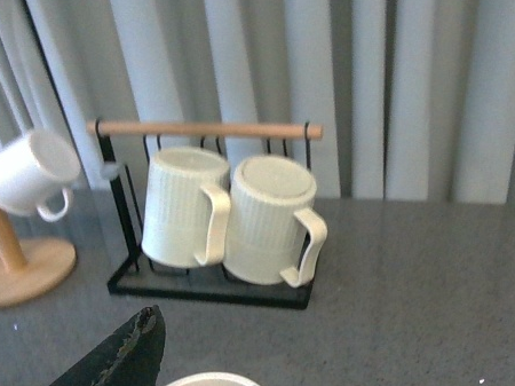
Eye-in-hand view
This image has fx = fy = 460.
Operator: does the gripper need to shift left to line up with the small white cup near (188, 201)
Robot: Yes
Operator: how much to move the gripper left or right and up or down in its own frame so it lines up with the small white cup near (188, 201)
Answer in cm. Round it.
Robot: left: 11, then down: 13
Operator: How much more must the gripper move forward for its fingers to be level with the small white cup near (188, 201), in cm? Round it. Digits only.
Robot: 29
